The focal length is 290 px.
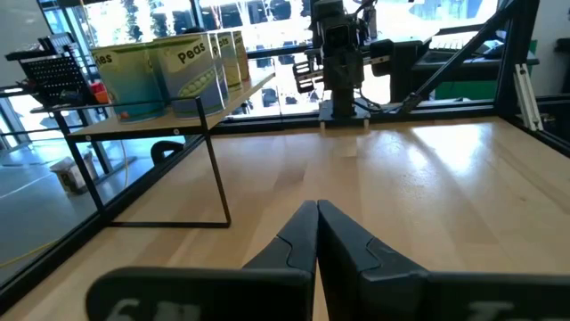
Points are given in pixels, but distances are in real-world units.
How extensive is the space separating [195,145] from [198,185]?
0.215m

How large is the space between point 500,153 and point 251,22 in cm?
323.8

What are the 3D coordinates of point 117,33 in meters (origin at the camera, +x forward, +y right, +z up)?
(3.288, -1.962, 1.497)

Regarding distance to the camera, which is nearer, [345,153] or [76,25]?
[345,153]

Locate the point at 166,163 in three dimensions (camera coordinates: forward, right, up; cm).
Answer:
(60.3, -25.4, 0.0)

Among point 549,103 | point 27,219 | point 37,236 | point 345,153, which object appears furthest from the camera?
point 27,219

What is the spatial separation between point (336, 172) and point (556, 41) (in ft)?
11.122

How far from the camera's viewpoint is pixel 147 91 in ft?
1.253

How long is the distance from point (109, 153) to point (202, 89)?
3.545 m

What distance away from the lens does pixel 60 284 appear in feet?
1.098

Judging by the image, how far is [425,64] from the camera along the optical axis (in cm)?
100.3

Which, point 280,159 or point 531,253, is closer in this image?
point 531,253

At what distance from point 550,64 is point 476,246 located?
3457 millimetres

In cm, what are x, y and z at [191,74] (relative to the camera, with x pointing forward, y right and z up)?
(34.4, -11.5, 10.7)

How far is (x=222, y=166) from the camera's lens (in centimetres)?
59.3

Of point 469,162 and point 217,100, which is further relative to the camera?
point 469,162

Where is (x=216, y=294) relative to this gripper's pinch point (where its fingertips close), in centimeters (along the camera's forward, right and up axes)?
(-7.4, -1.9, 0.3)

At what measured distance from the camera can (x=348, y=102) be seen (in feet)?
2.322

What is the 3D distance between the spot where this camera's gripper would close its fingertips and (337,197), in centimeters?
33.2

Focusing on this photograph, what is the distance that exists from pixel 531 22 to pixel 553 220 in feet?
1.480

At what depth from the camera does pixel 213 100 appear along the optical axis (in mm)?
372

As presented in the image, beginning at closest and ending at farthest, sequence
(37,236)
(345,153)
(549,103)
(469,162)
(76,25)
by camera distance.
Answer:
(469,162)
(345,153)
(549,103)
(37,236)
(76,25)

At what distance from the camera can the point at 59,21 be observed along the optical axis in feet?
10.587

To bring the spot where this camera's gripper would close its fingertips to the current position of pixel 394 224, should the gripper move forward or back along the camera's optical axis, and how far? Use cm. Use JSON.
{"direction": "forward", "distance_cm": 25.1}

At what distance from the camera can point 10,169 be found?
3319 mm

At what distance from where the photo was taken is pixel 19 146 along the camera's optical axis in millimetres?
4078

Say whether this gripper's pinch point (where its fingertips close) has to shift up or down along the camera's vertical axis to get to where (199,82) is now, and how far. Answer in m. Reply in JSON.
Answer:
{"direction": "up", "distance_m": 0.118}
